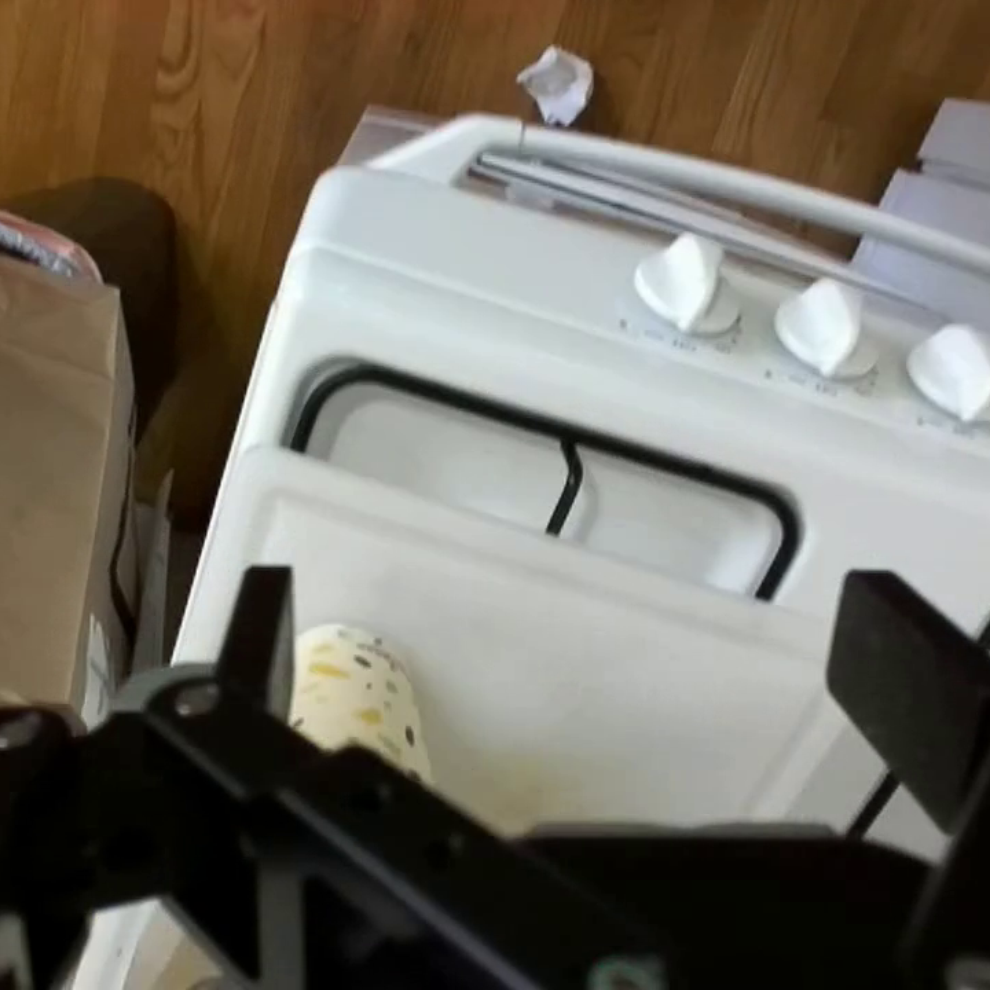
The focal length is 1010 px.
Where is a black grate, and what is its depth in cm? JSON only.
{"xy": [567, 439], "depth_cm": 43.9}
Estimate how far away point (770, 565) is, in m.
0.460
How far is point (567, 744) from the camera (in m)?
0.460
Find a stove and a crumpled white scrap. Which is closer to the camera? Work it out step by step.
Stove: at (472, 290), depth ~ 45.2 cm
Crumpled white scrap: at (557, 85), depth ~ 133.2 cm
Compare the depths: 45.2 < 133.2
Closer to the camera: stove
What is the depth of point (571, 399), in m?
0.436
